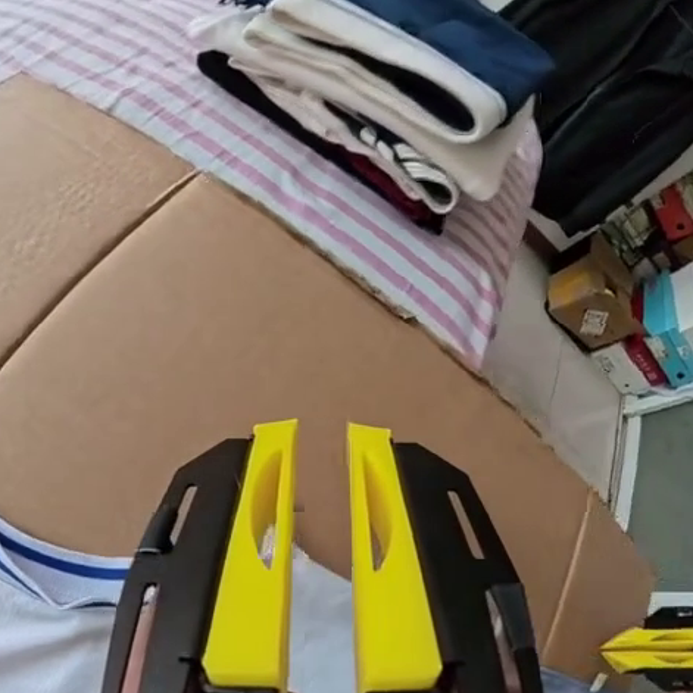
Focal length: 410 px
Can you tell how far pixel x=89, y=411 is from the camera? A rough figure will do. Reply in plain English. The range from the camera to pixel x=89, y=411 is 26 cm.
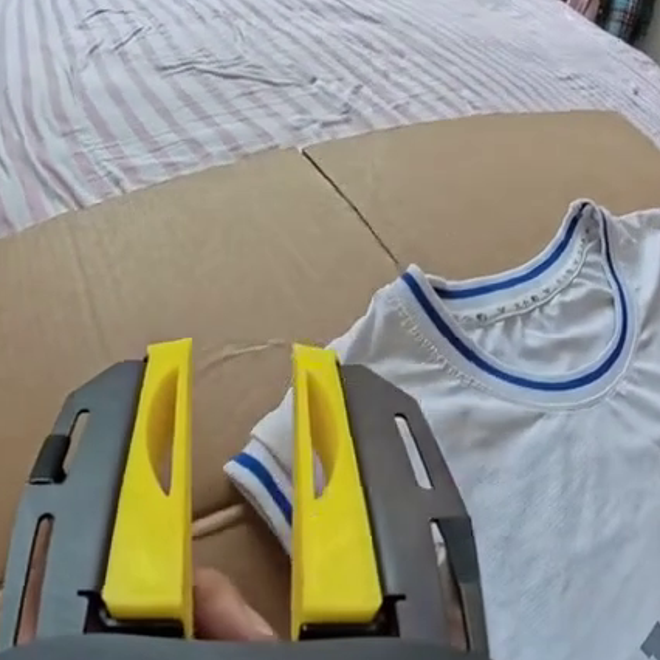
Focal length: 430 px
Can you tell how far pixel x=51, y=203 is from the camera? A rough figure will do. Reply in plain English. The range from the camera to pixel x=51, y=203 is 40 cm.
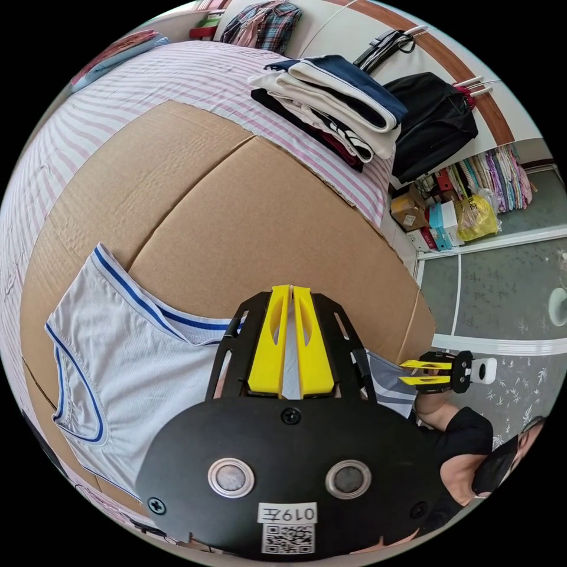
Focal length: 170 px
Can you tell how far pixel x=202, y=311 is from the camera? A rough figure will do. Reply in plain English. The range from the camera to pixel x=202, y=311 is 21 cm.
